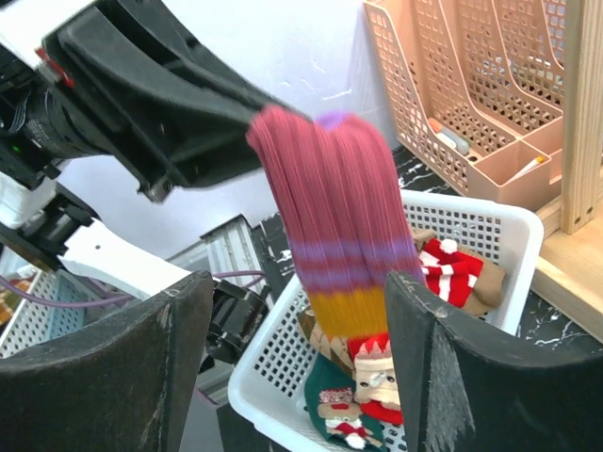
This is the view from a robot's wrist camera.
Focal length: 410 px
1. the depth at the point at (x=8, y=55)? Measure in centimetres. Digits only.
23.1
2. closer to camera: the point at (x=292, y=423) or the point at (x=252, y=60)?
point at (x=292, y=423)
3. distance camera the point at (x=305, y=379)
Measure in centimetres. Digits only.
52.3
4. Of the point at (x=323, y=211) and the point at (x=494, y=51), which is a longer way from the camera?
point at (x=494, y=51)
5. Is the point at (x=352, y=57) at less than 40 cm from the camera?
no
